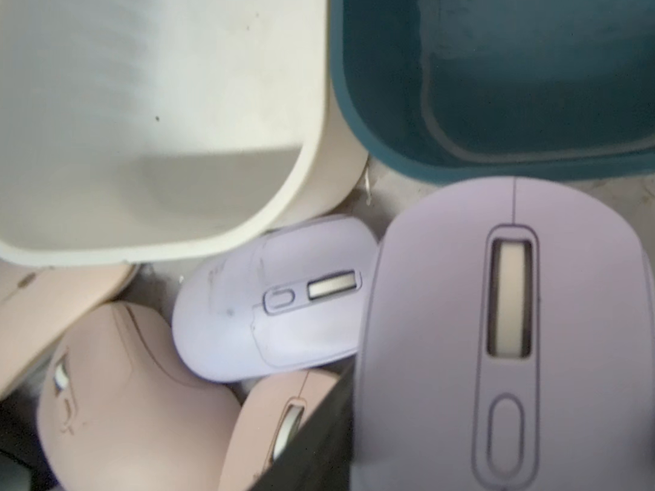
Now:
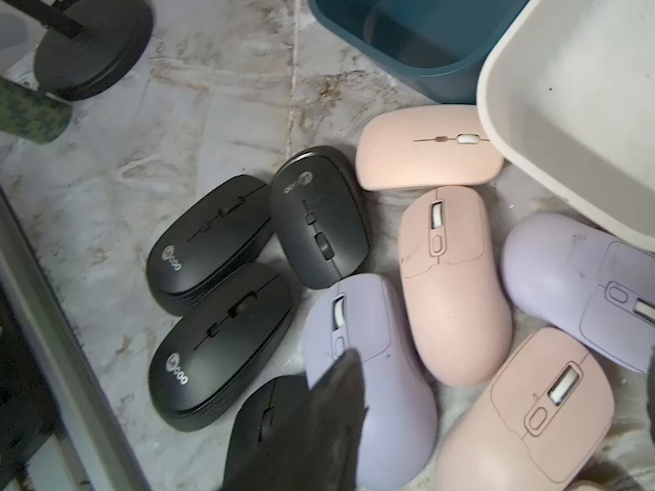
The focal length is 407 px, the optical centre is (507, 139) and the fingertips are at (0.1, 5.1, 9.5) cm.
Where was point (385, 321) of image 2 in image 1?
out of view
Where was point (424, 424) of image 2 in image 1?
out of view
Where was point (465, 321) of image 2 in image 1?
[148, 465]
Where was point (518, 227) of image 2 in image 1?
[175, 304]
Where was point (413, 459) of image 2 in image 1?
out of view
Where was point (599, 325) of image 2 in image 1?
[292, 340]
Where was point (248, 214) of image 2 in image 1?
out of view
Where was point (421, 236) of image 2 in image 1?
[50, 416]
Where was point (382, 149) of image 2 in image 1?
out of view
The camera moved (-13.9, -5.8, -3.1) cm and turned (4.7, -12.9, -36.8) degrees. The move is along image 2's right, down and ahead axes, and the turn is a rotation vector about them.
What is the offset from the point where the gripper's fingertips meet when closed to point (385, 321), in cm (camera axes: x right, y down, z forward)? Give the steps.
Match in image 1: out of view, so can't triangulate
Estimated depth ≈ 24.0 cm
Right of the camera ≈ -7.2 cm
Down from the camera ≈ 10.0 cm
From the fingertips = (right, down, depth) - fingertips = (-7.2, 10.0, 24.0) - (0.1, 5.1, 9.5) = (-7.3, 4.9, 14.5) cm
Would closing now pinch that exact spot? no
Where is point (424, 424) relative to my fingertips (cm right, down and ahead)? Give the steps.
Match in image 1: out of view, so can't triangulate
Estimated depth ≈ 22.9 cm
Right of the camera ≈ -4.6 cm
Down from the camera ≈ 15.0 cm
From the fingertips = (right, down, depth) - fingertips = (-4.6, 15.0, 22.9) - (0.1, 5.1, 9.5) = (-4.7, 9.9, 13.4) cm
Would closing now pinch that exact spot? no
